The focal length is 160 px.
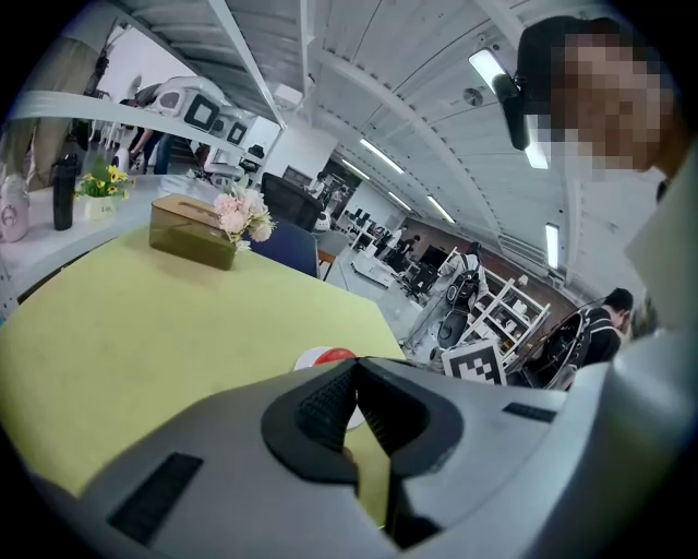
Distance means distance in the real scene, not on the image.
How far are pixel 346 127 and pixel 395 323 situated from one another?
4.507 m

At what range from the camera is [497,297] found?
9.555 ft

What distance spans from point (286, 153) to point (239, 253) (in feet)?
16.579

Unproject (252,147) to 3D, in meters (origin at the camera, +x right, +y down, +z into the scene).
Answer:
(-2.847, -3.754, 3.613)

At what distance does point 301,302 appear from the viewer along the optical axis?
413 mm

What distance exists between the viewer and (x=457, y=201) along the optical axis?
3568 mm

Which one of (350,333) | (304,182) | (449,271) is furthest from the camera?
(304,182)

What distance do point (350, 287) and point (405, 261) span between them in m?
2.485

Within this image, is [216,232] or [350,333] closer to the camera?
[216,232]

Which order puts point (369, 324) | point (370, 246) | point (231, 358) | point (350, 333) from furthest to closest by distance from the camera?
point (370, 246) → point (369, 324) → point (350, 333) → point (231, 358)

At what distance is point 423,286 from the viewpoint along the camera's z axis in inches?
167.86

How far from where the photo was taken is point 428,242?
4.506 m

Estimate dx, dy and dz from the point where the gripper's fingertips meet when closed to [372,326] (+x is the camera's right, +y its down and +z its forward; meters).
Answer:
(0.060, 0.105, 0.403)

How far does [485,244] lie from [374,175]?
386.4cm

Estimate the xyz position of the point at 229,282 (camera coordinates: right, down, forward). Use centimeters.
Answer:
(-26.8, 1.0, 31.6)

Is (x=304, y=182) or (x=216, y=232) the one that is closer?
(x=216, y=232)

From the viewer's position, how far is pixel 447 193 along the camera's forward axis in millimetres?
3594

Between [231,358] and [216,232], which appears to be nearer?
[231,358]

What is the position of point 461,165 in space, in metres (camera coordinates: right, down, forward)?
(1.955, -1.984, 2.253)

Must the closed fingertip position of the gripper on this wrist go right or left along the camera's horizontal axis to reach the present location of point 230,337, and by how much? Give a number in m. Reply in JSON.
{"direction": "left", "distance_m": 0.203}

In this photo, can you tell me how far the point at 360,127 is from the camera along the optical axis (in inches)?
120.28

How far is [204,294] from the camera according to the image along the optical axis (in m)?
0.250

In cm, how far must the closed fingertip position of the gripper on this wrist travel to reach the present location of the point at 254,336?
23.2

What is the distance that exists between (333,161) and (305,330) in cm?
542.1

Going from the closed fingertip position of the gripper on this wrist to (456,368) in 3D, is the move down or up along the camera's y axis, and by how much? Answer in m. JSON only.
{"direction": "down", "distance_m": 0.042}

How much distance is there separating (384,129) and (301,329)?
3.993m

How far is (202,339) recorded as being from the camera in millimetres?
190
